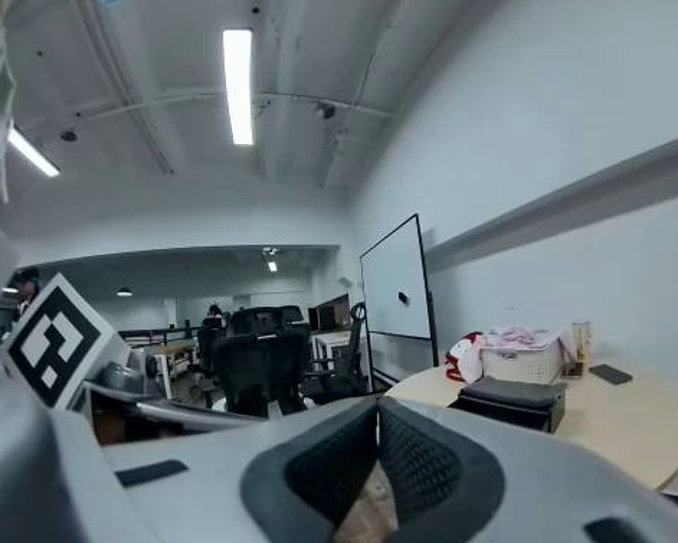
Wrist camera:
Question: Check: the surface at (331, 111) nearer than 4 m to camera? Answer yes or no.
Answer: yes

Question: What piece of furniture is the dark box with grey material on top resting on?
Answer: A light wooden table

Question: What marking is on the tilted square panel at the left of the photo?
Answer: It has a blocky black and white pattern, like a printed visual marker.

Question: Between the box located at (508, 401) and the surface at (405, 267), which is further from where the shot was taken?
Answer: the surface at (405, 267)

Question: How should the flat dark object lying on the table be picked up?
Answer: Grip it gently by its opposite edges and lift it straight up, without pressing hard on its flat face.

Question: What depth does the camera see the surface at (295, 203) at in meters? Roughly is fine.
Answer: 3.3 m

